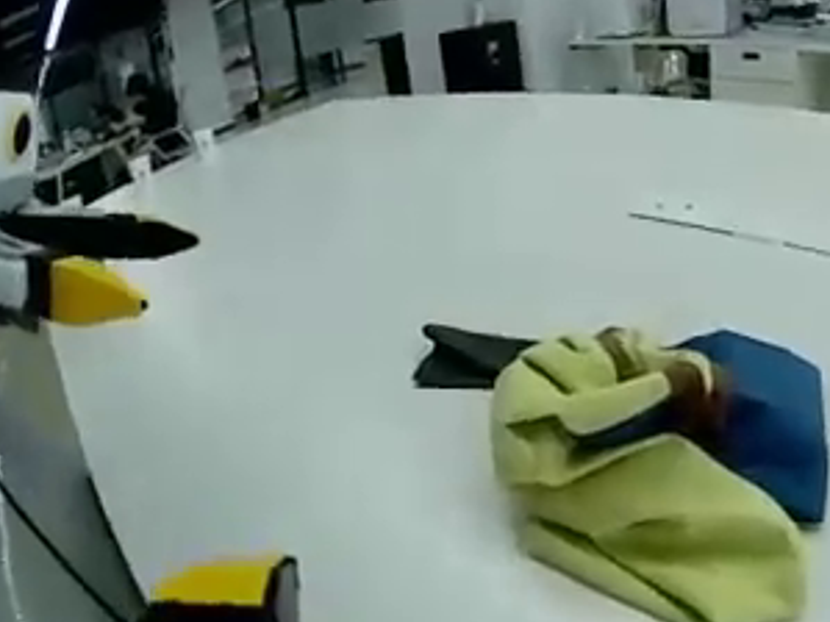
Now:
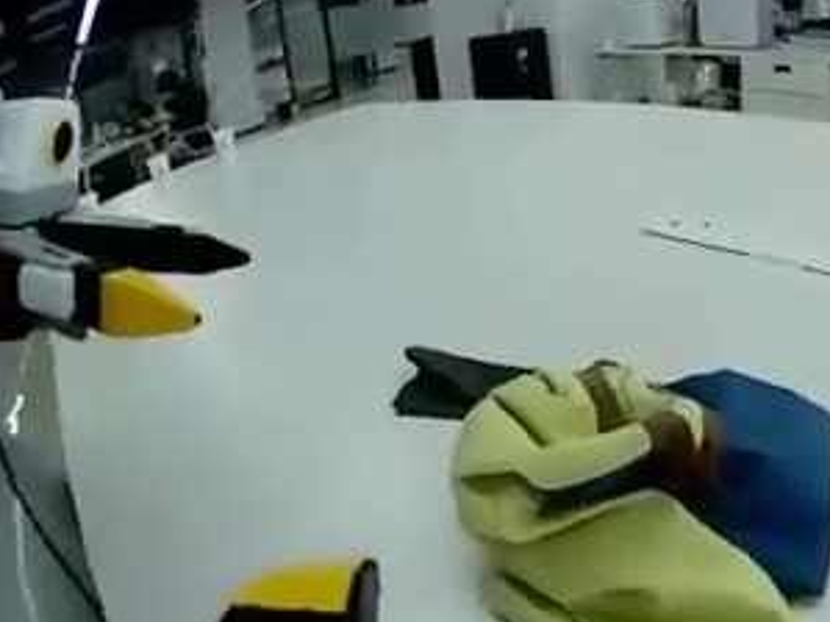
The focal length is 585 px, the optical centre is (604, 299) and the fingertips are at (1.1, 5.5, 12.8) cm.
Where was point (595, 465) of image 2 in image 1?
[622, 409]
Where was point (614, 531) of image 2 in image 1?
[637, 471]
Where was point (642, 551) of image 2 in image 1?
[664, 487]
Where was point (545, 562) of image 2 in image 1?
[576, 502]
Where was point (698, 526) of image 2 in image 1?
[712, 463]
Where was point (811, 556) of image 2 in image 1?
[811, 488]
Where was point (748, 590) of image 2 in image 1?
[759, 514]
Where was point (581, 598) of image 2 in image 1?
[610, 532]
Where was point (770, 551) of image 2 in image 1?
[776, 483]
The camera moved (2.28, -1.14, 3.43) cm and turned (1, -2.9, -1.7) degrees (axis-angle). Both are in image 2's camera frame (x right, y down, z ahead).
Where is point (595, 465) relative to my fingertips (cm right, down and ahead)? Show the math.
Match in image 1: (622, 409)
Lens distortion: small
Without the rotation = (622, 409) rotated by (-1, 2.9, 1.7) degrees = (648, 421)
Parallax in x = 648 - 595 = 53 px
Pixels from centre = 648 - 604 = 44 px
Depth = (focal length * move right - pixels from centre * move ahead) / parallax = (585 * 2.28 - 44 * 3.43) / 53 = (1333.8 - 150.92) / 53 = 1182.88 / 53 = 22.3 cm
Right of the camera ~ -0.3 cm
Down from the camera ~ 6.5 cm
Offset = (right, down, depth) - fingertips = (-0.3, 6.5, 22.3) - (1.1, 5.5, 12.8) = (-1.4, 1.0, 9.5) cm
Is that point where the fingertips would close? no
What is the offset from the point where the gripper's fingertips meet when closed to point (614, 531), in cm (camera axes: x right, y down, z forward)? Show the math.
Match in image 1: (637, 471)
Lens distortion: small
Without the rotation = (637, 471) rotated by (-1, 2.9, 1.7) degrees = (662, 484)
Parallax in x = 662 - 614 = 48 px
Pixels from centre = 662 - 604 = 58 px
Depth = (focal length * move right - pixels from centre * move ahead) / parallax = (585 * 2.28 - 58 * 3.43) / 48 = (1333.8 - 198.94) / 48 = 1134.86 / 48 = 23.6 cm
Right of the camera ~ 0.5 cm
Down from the camera ~ 9.9 cm
Offset = (right, down, depth) - fingertips = (0.5, 9.9, 23.6) - (1.1, 5.5, 12.8) = (-0.6, 4.4, 10.8) cm
Is that point where the fingertips would close? no
